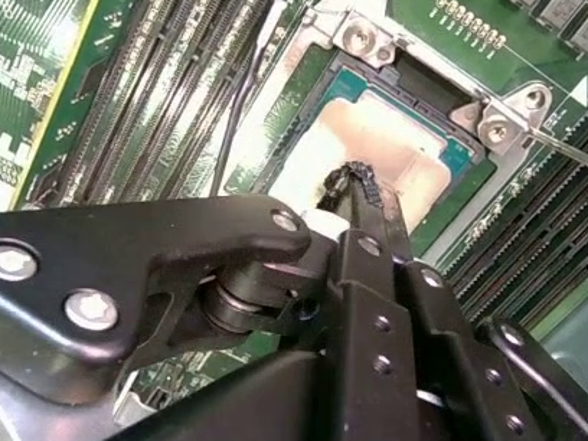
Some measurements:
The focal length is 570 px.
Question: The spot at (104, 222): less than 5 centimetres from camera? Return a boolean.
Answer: false

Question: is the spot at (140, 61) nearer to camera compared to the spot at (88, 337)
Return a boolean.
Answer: false

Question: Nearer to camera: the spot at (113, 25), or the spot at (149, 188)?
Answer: spot at (113, 25)

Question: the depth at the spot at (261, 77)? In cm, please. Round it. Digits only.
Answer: 16

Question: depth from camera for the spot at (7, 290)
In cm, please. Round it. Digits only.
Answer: 7

